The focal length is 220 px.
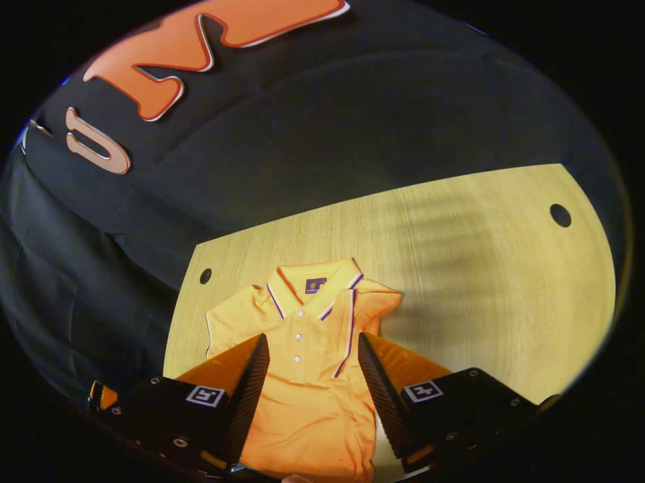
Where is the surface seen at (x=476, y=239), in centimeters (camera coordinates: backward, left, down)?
(-27.9, -24.7, -0.5)

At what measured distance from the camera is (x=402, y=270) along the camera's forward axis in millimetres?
314

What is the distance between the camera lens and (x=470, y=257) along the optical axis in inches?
10.63

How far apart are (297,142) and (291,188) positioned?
12.6 cm

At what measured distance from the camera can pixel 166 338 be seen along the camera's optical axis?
81.7 cm

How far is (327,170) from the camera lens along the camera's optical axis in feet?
1.209

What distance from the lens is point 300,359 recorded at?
282mm

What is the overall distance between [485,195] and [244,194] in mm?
490

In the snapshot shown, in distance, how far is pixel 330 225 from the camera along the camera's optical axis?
0.434 metres

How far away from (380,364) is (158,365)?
1258mm

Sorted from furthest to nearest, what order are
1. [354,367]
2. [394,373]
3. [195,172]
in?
[195,172] → [354,367] → [394,373]

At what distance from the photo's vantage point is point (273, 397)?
24.7 cm

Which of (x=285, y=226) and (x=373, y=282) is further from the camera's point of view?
(x=285, y=226)

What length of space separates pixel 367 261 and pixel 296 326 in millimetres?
168

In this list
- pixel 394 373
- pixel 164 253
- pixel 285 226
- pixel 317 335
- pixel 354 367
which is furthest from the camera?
pixel 164 253

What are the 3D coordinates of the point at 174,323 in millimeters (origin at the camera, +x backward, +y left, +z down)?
(-469, 425, 269)

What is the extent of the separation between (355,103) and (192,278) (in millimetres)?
639

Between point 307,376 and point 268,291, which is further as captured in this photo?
point 268,291

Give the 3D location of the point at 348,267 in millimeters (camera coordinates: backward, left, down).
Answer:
(-344, -42, 47)

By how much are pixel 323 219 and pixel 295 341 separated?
0.919ft

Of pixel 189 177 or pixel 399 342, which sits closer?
pixel 399 342

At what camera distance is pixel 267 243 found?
0.486m

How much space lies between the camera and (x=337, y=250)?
0.390 meters
